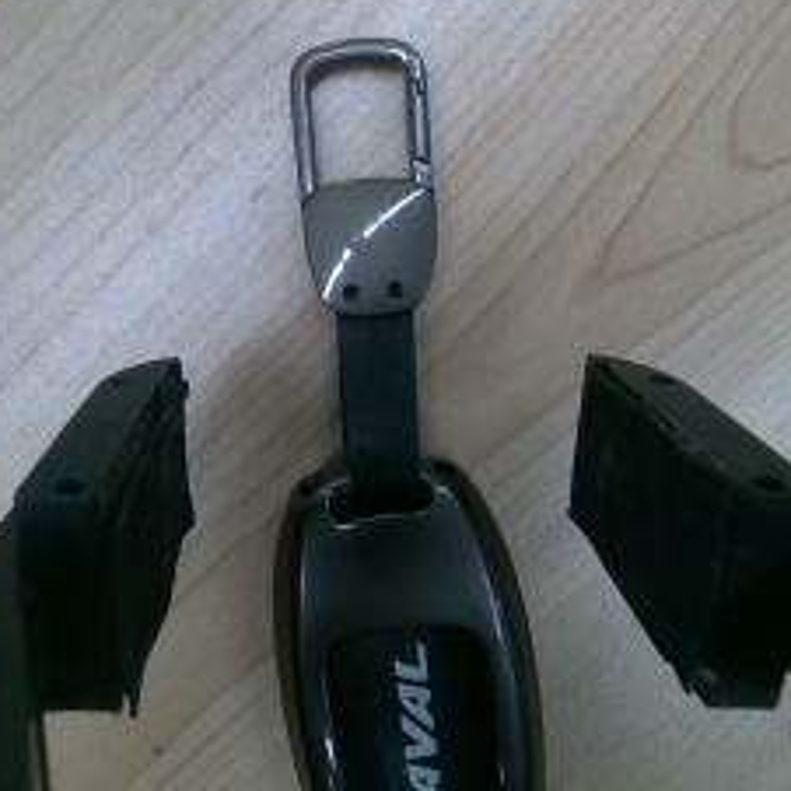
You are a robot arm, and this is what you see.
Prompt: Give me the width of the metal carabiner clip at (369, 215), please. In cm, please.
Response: 2.1

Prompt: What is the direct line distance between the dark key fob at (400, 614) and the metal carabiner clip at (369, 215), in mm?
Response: 61

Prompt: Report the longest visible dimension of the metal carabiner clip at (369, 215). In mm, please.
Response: 44

